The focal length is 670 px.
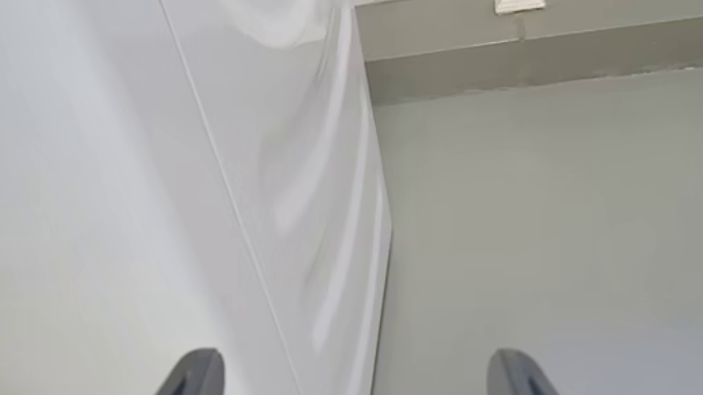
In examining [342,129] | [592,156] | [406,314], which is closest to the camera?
[342,129]

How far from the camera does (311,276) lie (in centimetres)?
38.9

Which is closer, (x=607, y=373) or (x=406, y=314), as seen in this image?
(x=607, y=373)

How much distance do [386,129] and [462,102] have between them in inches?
4.28

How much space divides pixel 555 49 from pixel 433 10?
19.7cm

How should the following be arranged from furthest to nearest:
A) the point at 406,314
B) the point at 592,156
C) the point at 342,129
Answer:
1. the point at 592,156
2. the point at 406,314
3. the point at 342,129

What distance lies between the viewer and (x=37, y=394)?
303 millimetres

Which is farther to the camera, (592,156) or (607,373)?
(592,156)

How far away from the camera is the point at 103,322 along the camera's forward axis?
0.876ft

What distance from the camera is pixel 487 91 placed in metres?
0.899

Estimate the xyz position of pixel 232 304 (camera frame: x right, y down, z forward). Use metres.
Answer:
(-0.050, 0.045, 0.273)

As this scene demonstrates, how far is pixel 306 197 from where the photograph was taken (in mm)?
388

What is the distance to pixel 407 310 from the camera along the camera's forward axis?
24.21 inches

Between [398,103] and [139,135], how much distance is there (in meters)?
0.731

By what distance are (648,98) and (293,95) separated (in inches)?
22.85

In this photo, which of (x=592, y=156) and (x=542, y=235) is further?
(x=592, y=156)

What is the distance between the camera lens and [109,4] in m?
0.204

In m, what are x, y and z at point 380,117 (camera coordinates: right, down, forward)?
(0.039, -0.105, 0.905)

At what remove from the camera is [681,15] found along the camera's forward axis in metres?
0.836

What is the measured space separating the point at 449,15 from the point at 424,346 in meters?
0.546

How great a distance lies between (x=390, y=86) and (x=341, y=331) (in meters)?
0.521

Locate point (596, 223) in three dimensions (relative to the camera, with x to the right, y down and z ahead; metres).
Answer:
(0.241, 0.027, 0.661)

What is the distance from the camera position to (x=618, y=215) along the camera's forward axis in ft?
2.181
